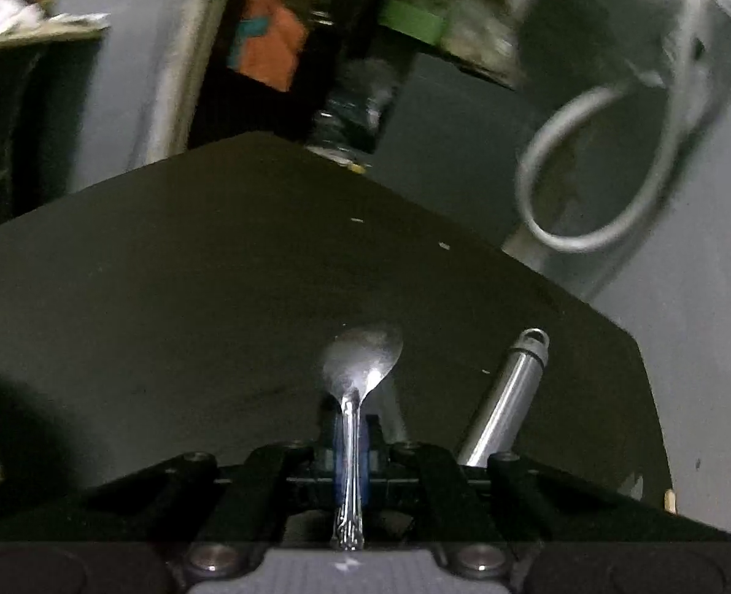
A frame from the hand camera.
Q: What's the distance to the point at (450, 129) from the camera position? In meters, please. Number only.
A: 1.000
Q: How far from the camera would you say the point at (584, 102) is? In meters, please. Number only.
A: 0.474
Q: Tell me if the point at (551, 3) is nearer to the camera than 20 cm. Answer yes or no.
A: No.
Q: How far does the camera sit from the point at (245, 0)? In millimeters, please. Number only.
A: 768
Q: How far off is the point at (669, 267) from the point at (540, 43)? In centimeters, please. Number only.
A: 31.3
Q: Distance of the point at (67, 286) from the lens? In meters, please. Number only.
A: 0.189
